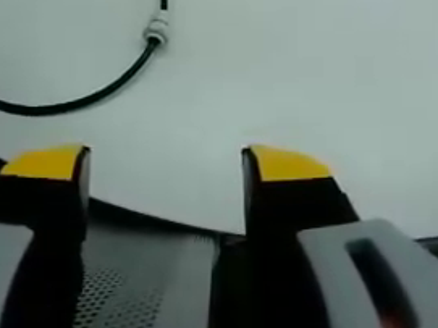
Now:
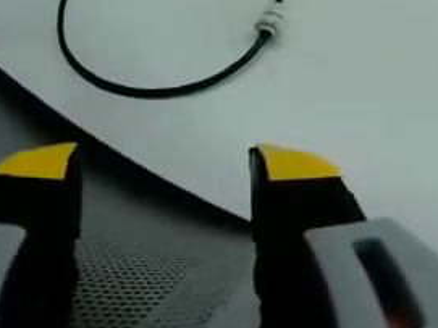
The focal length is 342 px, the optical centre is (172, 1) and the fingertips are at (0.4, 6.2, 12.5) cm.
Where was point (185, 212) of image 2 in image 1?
[101, 221]
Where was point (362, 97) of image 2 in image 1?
[257, 91]
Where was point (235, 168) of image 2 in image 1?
[141, 173]
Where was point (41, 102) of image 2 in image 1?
out of view
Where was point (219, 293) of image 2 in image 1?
[154, 297]
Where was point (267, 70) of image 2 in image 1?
[159, 76]
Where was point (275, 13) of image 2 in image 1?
[161, 20]
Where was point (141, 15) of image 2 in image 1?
[32, 34]
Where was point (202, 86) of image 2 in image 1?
[97, 98]
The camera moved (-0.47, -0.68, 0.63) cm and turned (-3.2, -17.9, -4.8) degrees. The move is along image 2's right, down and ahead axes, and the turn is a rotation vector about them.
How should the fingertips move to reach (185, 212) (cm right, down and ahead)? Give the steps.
In image 1: (101, 221)
Lens distortion: too large to triangulate
Estimated depth ~ 19.7 cm
Right of the camera ~ 0.8 cm
Down from the camera ~ 14.2 cm
Offset = (right, down, depth) - fingertips = (0.8, 14.2, 19.7) - (0.4, 6.2, 12.5) = (0.4, 8.0, 7.2) cm
Between the fingers? no
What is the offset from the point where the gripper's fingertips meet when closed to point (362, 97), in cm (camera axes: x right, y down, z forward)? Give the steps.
In image 1: (257, 91)
Lens distortion: too large to triangulate
Estimated depth ~ 22.2 cm
Right of the camera ~ 14.4 cm
Down from the camera ~ 7.3 cm
Offset = (right, down, depth) - fingertips = (14.4, 7.3, 22.2) - (0.4, 6.2, 12.5) = (14.0, 1.1, 9.7) cm
Between the fingers? no
